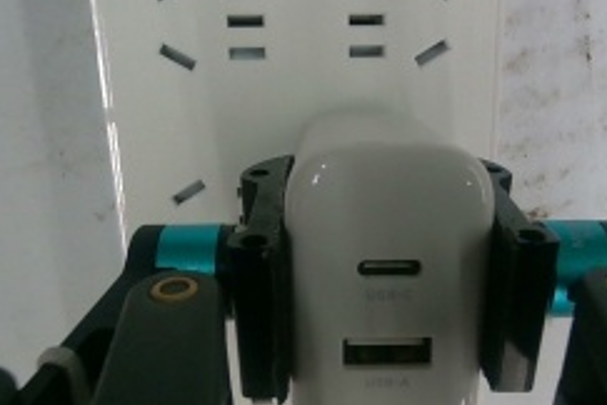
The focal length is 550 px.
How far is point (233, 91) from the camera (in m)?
0.12
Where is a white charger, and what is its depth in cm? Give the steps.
Location: (388, 213)
Edge pixels: (293, 283), (483, 283)
Apparent span = 483 − 293 = 190 px
Real span ≈ 3.1 cm
Depth = focal length × real span ÷ apparent span = 550 × 3.1 ÷ 190 = 9.0 cm
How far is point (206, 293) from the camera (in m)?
0.07
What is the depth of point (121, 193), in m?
0.12
